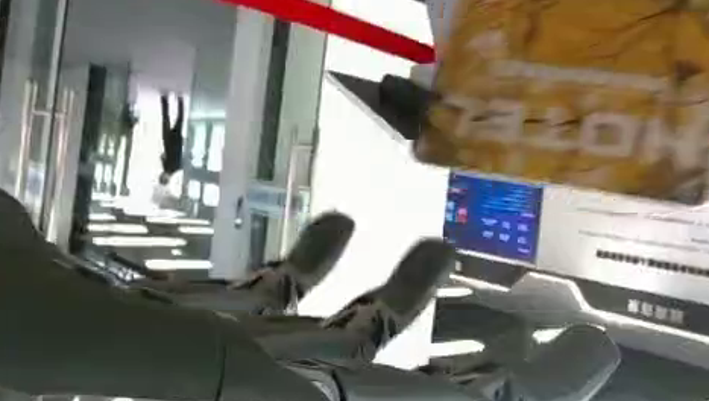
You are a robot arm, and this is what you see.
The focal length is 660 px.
Could you estimate how far the spot at pixel 645,299 is from the camera? (in meters)
Roughly 6.57 m from the viewpoint.
How much distance lies between the spot at pixel 264,94 and the spot at pixel 645,299, point to point? (in meters)
~4.79 m
is the spot at pixel 582,260 further away than 10 m from cam
Yes or no?
no
